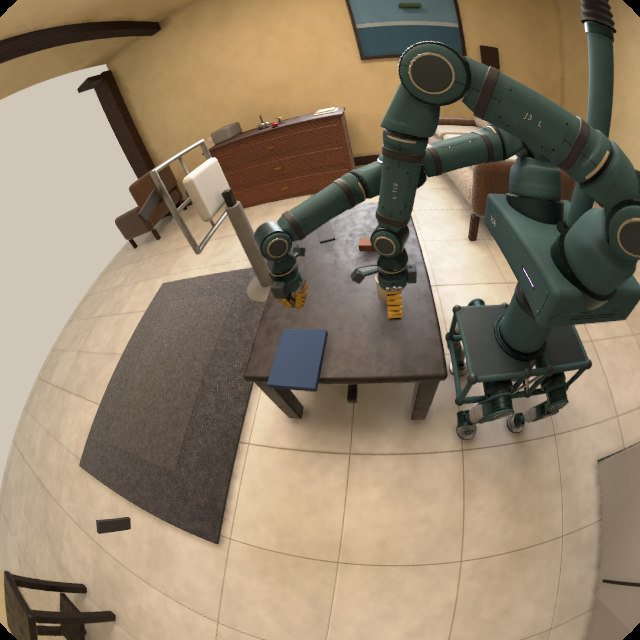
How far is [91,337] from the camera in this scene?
2199mm

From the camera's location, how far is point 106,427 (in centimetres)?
137.4

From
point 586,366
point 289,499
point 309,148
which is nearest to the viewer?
point 586,366

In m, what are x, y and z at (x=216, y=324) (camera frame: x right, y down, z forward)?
(-0.717, 0.031, 1.747)

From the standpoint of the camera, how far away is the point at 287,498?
3.216ft

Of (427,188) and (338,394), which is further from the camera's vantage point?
(427,188)

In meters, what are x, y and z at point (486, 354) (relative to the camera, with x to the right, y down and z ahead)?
(0.503, 0.104, 0.690)

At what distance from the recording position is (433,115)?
0.895ft

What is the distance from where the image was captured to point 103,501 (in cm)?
102.6

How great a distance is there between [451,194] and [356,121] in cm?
164.6

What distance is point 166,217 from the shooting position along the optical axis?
3.95 meters

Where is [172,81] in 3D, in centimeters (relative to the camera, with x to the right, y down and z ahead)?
(-209.1, -338.1, 225.1)

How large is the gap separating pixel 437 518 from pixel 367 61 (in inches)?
162.25

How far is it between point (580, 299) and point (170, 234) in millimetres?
4128

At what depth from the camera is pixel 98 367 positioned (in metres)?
1.84

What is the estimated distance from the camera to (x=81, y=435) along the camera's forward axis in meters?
1.39

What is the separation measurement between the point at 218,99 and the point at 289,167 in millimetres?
1711

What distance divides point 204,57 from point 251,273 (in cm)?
325.6

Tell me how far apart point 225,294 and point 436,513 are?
1921 millimetres

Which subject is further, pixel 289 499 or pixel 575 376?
pixel 289 499

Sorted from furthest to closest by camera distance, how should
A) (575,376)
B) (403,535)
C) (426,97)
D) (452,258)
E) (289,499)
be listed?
(452,258)
(289,499)
(403,535)
(575,376)
(426,97)

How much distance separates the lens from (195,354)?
5.293ft

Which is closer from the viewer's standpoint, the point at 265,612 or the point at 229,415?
the point at 265,612
